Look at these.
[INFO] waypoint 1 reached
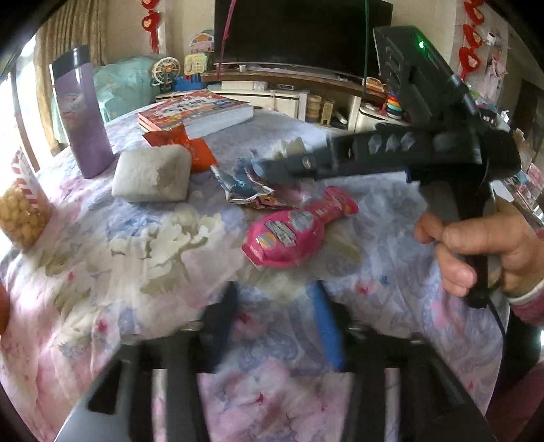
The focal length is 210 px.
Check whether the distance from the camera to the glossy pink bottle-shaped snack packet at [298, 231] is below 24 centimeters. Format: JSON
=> {"value": true}
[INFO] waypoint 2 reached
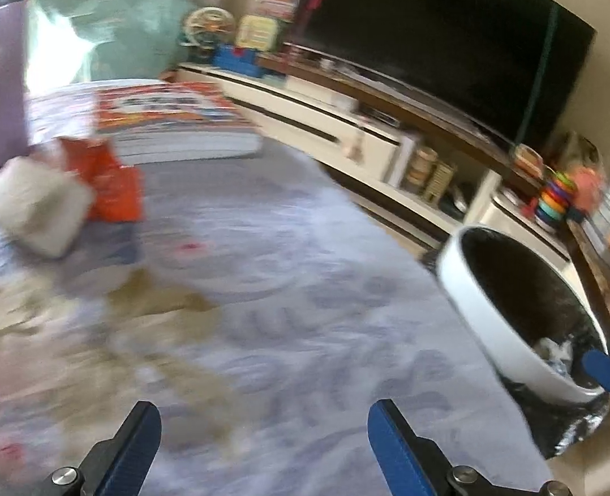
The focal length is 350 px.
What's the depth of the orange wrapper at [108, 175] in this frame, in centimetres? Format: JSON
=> {"value_cm": 22.1}
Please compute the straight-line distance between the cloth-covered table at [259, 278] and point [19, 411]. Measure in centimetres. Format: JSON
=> {"value_cm": 15.1}
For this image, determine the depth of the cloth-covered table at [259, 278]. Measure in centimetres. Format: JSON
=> {"value_cm": 20.6}
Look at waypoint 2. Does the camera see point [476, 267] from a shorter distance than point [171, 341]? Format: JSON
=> {"value": false}
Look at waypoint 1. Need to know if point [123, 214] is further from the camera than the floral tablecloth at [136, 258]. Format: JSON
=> {"value": true}
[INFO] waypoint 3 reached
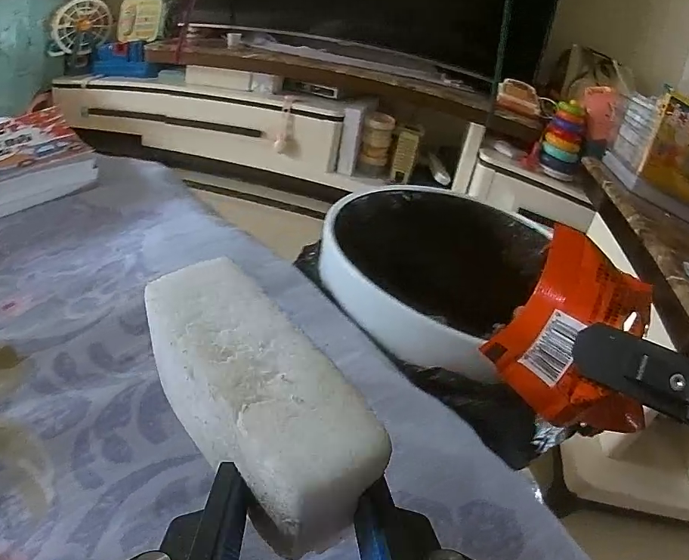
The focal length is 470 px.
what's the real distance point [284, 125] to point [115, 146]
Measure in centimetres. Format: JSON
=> {"value_cm": 67.7}
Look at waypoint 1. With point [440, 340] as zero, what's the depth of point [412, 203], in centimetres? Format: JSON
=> {"value_cm": 9.3}
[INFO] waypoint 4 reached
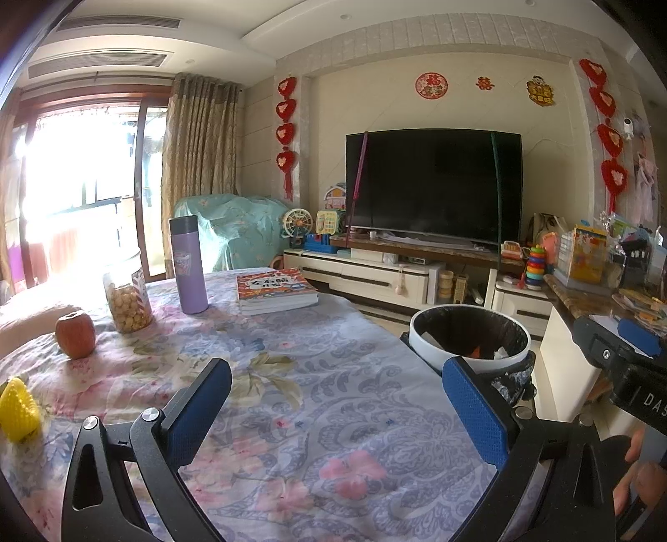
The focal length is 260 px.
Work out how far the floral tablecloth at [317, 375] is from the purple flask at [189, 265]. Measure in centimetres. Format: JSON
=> {"value_cm": 34.0}
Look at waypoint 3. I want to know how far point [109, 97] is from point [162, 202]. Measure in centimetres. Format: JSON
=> {"value_cm": 143.7}
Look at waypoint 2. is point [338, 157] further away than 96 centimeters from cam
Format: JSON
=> {"value": true}
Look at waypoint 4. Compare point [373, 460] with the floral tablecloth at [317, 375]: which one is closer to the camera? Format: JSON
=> {"value": "point [373, 460]"}
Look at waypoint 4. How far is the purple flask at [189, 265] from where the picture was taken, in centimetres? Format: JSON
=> {"value_cm": 44.3}
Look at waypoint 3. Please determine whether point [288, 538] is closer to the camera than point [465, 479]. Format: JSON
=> {"value": true}
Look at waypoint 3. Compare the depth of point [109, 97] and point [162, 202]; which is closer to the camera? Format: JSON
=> {"value": "point [162, 202]"}
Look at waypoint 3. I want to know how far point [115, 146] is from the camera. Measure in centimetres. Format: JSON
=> {"value_cm": 153.3}
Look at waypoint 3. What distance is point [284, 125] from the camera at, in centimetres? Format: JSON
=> {"value_cm": 136.2}
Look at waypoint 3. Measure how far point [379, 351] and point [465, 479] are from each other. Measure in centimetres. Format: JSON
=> {"value_cm": 7.8}
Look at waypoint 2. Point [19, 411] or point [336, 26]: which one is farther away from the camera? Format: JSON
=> {"value": "point [336, 26]"}
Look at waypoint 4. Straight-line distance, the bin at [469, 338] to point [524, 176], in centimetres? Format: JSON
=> {"value_cm": 149.3}
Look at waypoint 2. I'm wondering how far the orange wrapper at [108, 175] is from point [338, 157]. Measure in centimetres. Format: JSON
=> {"value_cm": 126.5}
